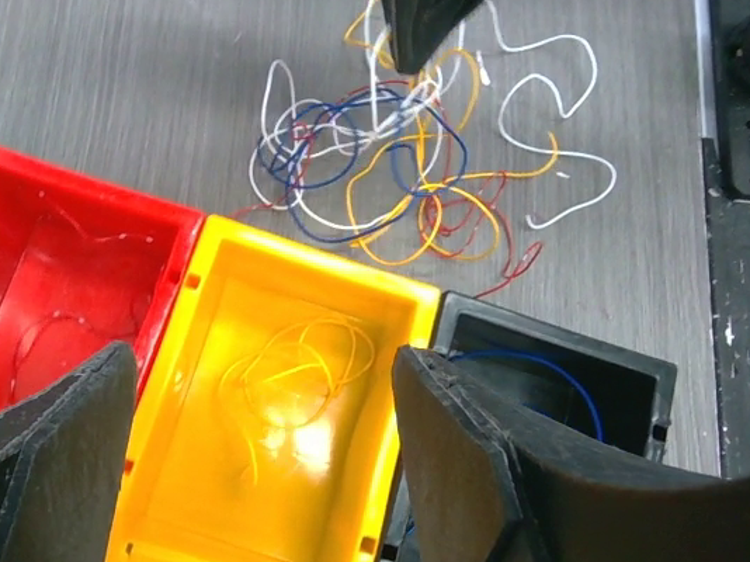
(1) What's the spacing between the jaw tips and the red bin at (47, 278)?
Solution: ~255 millimetres.
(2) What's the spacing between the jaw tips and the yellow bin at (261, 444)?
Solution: ~212 millimetres.
